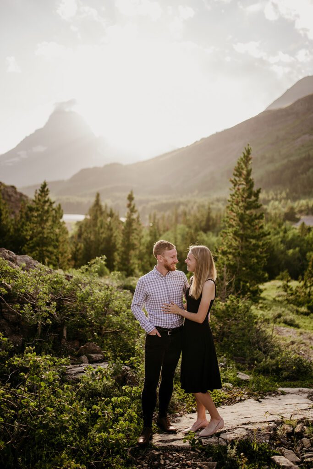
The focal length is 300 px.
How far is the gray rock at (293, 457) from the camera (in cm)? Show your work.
Edge pixels: (282, 450), (300, 462)
True size ≈ 31.4 cm
Size in pixels = √((300 - 282)² + (462 - 450)²) = 22 px
Distance = focal length × true size / size in pixels = 300 × 31.4 / 22 = 428.2 cm
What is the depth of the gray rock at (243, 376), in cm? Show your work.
Edge pixels: (236, 374), (250, 379)
True size ≈ 39.5 cm
Size in pixels = √((250 - 236)² + (379 - 374)²) = 15 px
Distance = focal length × true size / size in pixels = 300 × 39.5 / 15 = 790.0 cm
